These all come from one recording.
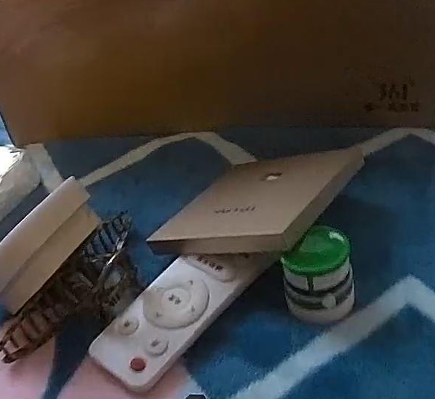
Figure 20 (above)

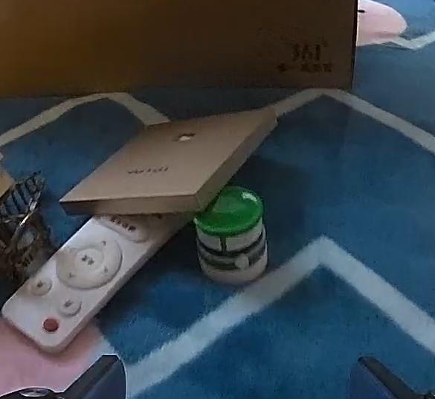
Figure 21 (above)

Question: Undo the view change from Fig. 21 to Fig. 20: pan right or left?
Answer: Right.

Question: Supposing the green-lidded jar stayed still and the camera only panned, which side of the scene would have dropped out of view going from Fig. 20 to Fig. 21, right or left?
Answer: Left.

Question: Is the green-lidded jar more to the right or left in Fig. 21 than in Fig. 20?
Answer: Left.

